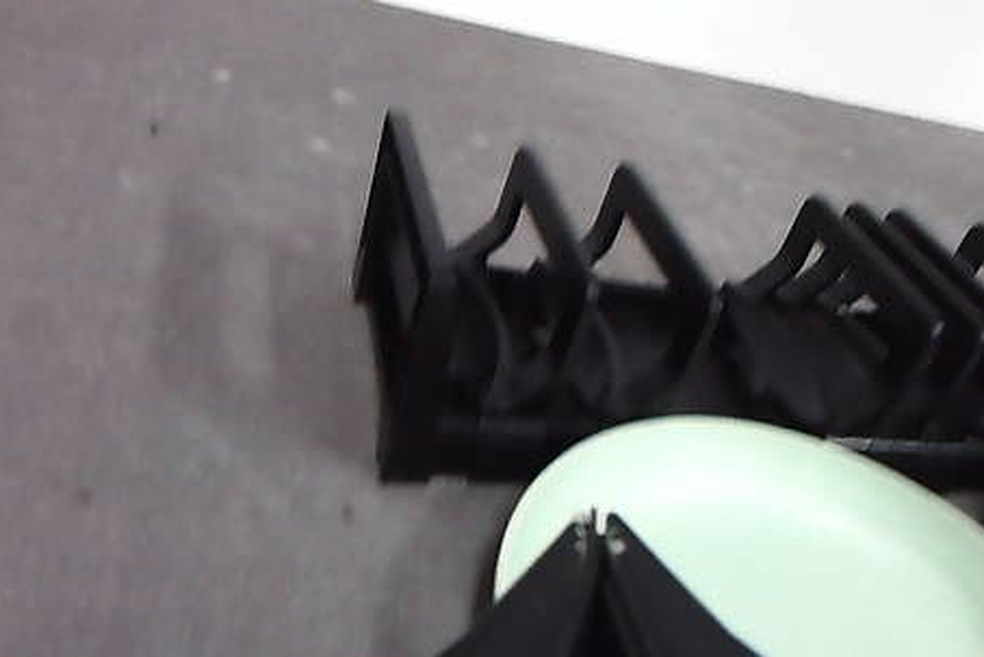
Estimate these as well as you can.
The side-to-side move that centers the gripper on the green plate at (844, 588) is 8.6 cm to the right.
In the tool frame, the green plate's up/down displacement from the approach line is 12.8 cm down.
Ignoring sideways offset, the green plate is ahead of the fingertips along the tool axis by 17.8 cm.
